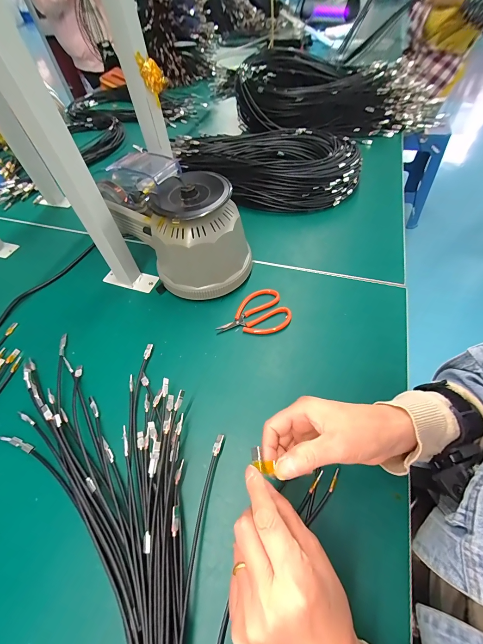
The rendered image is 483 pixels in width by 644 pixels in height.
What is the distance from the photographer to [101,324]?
0.44m

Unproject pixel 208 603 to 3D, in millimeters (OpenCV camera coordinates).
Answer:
(-31, 260, 252)

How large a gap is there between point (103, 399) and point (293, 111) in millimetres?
832

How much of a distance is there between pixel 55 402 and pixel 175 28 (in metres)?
1.42

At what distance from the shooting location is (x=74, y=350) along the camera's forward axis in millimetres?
413

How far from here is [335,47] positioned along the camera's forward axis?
1314mm

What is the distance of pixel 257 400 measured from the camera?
360 mm

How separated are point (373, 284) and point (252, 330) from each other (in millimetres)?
214

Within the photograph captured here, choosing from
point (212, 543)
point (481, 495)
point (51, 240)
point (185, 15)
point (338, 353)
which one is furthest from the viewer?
point (185, 15)

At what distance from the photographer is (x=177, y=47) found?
113.1cm

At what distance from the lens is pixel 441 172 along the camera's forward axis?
160.9 cm

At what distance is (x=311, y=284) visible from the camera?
0.46 metres

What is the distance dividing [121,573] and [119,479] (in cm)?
8.3

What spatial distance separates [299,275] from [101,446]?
1.264ft

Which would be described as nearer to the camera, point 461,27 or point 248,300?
point 248,300

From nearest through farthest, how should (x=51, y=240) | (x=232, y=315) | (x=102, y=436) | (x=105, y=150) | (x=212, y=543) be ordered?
1. (x=212, y=543)
2. (x=102, y=436)
3. (x=232, y=315)
4. (x=51, y=240)
5. (x=105, y=150)

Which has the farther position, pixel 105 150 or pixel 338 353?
pixel 105 150

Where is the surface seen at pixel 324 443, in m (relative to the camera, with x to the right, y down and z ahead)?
(0.066, 0.097, 0.218)

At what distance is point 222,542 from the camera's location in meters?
0.28

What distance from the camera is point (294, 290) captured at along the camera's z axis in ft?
1.49

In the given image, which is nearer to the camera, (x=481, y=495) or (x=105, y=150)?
(x=481, y=495)

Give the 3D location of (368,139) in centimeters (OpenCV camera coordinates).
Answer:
(34.1, -49.4, 73.7)

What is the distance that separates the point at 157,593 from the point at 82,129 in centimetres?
118.8
